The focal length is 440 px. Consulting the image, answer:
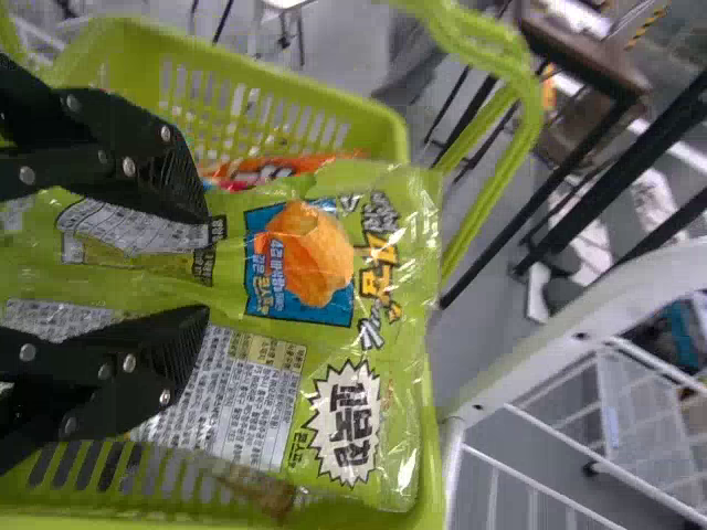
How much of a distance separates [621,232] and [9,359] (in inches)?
127.04

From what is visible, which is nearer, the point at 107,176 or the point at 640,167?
the point at 107,176

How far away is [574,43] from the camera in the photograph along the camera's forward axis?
102.9cm

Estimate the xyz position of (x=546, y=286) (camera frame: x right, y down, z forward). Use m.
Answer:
(0.881, 0.113, 2.038)

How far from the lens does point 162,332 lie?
144 mm

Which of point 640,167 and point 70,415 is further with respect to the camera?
point 640,167

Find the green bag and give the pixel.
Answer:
(387, 248)

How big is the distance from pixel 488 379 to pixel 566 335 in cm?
5.2

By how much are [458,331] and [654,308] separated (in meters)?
1.570

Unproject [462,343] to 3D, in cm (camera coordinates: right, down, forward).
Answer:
(39.4, 31.1, 165.3)

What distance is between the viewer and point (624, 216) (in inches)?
116.22

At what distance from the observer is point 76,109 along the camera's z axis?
0.360 ft

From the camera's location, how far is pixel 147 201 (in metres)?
0.143

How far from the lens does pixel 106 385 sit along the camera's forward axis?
118 mm

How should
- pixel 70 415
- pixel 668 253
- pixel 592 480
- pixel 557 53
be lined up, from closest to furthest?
pixel 70 415
pixel 668 253
pixel 557 53
pixel 592 480

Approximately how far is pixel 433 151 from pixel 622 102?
1.361 m

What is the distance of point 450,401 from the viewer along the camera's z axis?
251 mm

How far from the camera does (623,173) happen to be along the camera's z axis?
1673 millimetres
